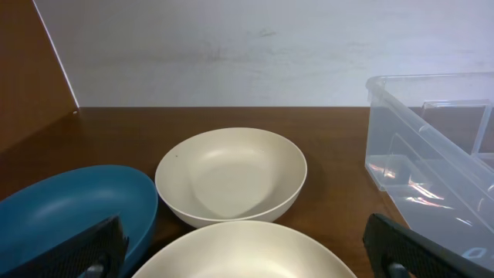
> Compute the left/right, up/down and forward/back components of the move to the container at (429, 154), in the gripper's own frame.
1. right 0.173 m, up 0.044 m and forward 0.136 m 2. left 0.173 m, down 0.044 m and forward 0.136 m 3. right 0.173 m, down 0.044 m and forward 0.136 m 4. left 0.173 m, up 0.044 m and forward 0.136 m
3. right 0.173 m, down 0.044 m and forward 0.136 m
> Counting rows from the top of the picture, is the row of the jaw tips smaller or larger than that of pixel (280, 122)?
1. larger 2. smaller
1. larger
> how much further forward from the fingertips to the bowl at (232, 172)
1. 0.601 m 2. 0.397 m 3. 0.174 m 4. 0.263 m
4. 0.263 m
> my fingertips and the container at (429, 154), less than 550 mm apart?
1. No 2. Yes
2. Yes
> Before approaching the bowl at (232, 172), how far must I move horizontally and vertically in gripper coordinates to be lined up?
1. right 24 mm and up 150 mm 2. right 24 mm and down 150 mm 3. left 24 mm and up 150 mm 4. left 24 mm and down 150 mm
4. left 24 mm and down 150 mm
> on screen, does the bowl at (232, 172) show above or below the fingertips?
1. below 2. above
2. above
